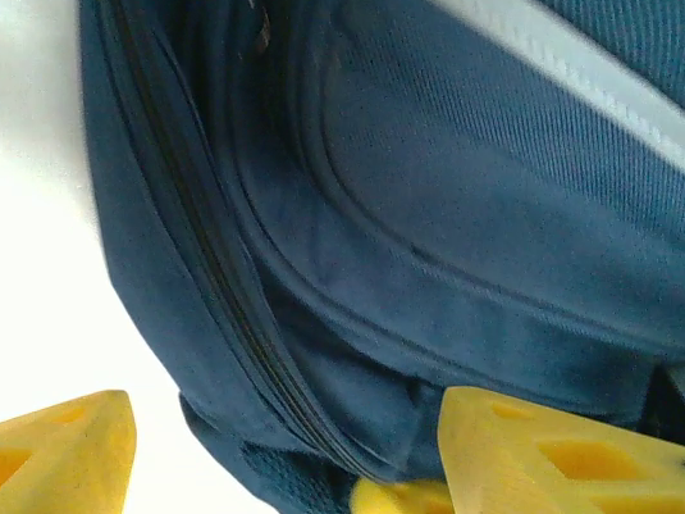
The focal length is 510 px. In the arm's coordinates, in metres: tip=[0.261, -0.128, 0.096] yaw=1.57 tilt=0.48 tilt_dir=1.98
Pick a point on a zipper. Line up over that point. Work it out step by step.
Zipper: at (224, 281)
Where the gripper would land: (218, 326)
Gap right in the picture ~ 0.001 m
Gap up in the picture ~ 0.013 m
Picture right, in the arm's axes = (cos(yaw), sin(yaw)) = (cos(1.57), sin(1.57)) = (0.001, 1.000)
Picture up, in the arm's axes = (-sin(yaw), cos(yaw)) = (-1.000, 0.001)
Move = gap right * picture right + gap up * picture up = 0.001 * (0.001, 1.000) + 0.013 * (-1.000, 0.001) = (-0.013, 0.001) m
Target = tip + move = (0.261, -0.128) + (-0.013, 0.001) = (0.248, -0.127) m
Length of the move = sqrt((-0.013)**2 + 0.001**2) = 0.013 m
Lined up to begin with (within 0.02 m)? 0.013 < 0.02, so yes
